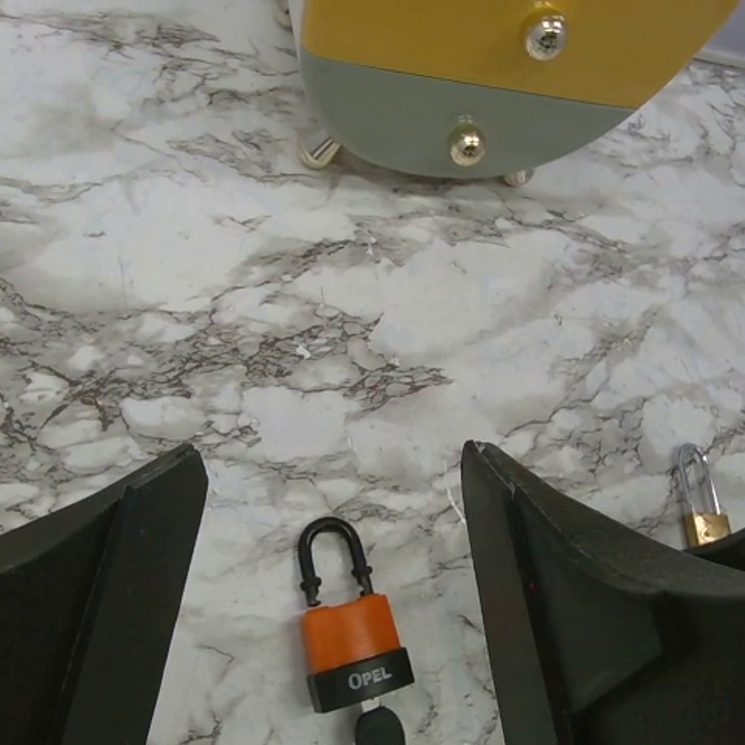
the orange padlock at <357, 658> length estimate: 84mm.
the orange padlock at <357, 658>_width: 40mm.
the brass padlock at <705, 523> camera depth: 377mm.
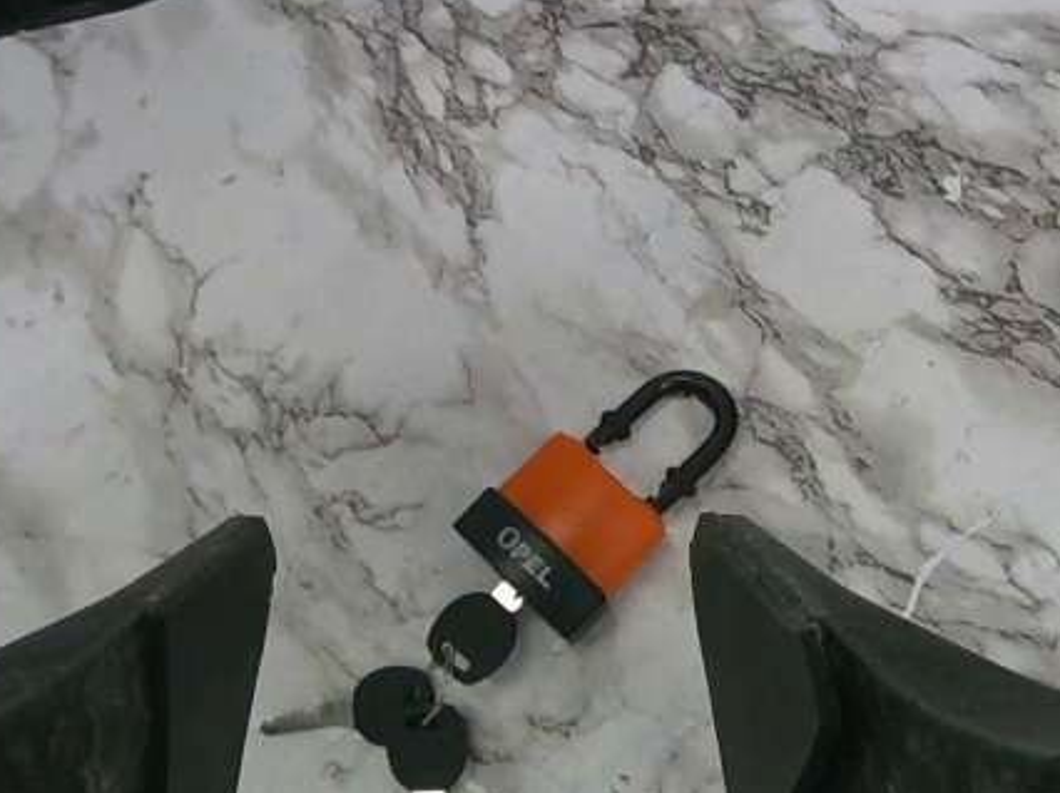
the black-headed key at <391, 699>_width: 25mm.
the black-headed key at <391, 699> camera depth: 276mm.
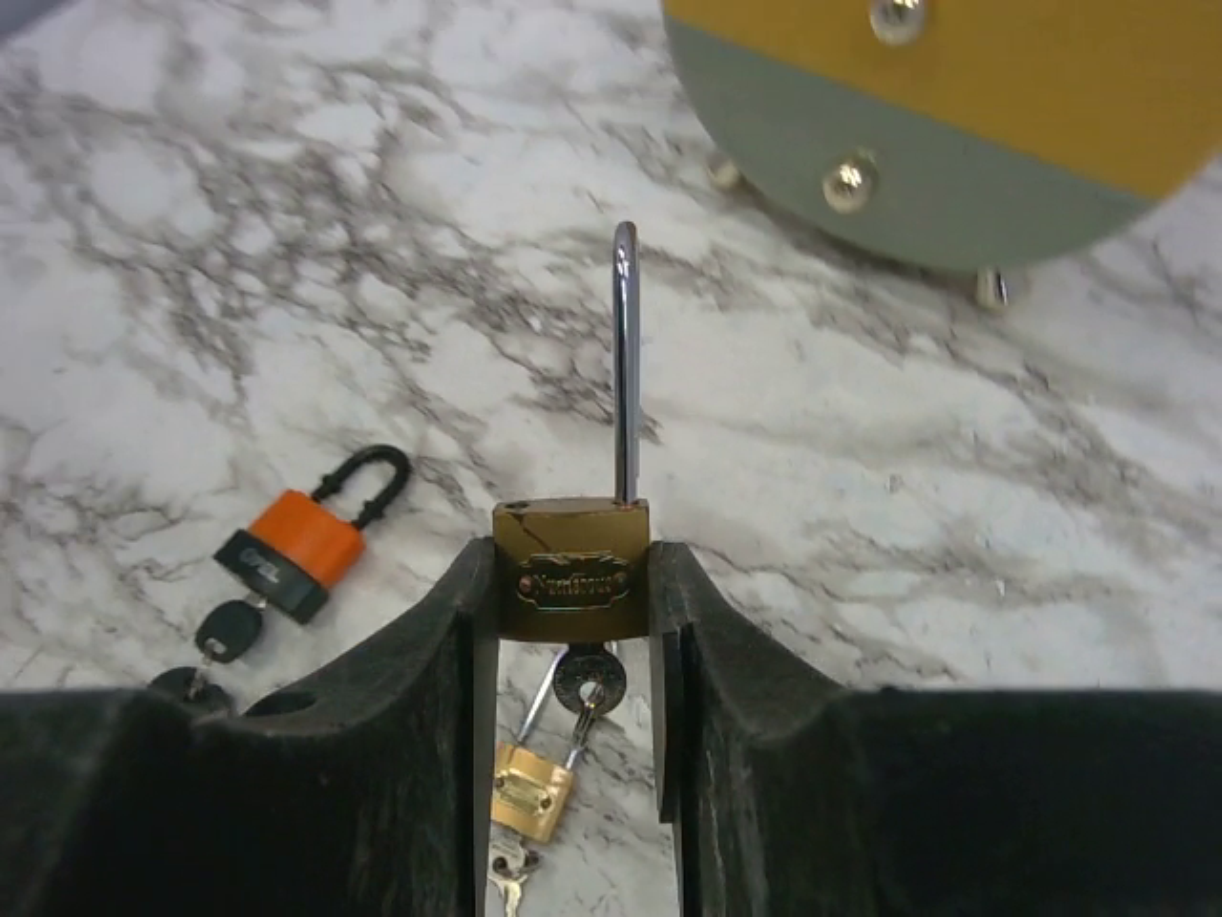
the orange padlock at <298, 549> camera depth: 298mm.
